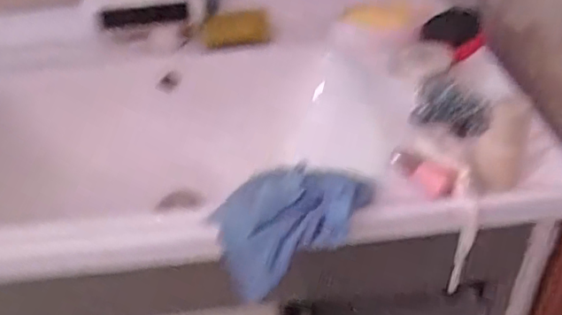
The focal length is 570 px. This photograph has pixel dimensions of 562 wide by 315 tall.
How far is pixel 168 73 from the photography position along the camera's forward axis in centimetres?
75.1

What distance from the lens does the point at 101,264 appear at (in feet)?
1.627

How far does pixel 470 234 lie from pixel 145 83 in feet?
1.492

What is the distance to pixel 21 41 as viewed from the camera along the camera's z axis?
737mm

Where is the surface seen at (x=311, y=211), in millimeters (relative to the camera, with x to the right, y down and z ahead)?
(26, 46, 480)

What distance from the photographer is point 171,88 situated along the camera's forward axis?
75.8 cm

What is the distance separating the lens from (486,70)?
25.54 inches

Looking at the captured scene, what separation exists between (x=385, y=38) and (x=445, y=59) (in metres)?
0.089

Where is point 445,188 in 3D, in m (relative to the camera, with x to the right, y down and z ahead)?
(0.155, 0.030, 0.542)

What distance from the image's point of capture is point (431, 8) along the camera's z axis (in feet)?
2.523

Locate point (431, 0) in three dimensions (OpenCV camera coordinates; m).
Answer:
(0.205, -0.214, 0.779)

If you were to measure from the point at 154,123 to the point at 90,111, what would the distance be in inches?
3.35

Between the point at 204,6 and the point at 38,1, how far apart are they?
0.883 ft

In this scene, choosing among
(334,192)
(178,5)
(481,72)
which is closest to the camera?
(334,192)

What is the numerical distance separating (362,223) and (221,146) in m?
0.316

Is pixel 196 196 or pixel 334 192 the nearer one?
pixel 334 192

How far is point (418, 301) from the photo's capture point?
2.464 feet

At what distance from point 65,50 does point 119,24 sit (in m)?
0.079

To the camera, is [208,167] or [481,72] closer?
[481,72]

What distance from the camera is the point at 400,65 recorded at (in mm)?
689

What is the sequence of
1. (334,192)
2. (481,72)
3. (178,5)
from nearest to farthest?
(334,192) < (481,72) < (178,5)

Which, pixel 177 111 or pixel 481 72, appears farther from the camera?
pixel 177 111

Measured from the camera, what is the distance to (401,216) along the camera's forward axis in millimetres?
513
